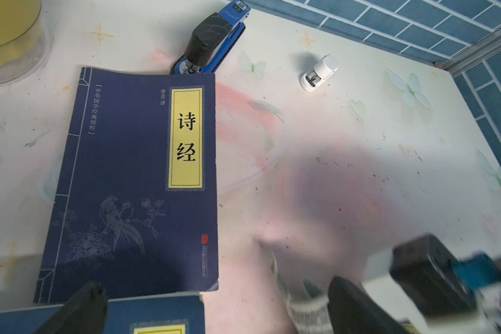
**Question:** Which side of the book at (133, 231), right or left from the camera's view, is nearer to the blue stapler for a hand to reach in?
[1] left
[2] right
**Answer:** [2]

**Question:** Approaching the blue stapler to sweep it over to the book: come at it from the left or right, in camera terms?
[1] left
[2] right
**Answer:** [2]

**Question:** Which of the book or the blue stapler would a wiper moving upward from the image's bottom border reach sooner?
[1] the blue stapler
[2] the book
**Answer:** [2]

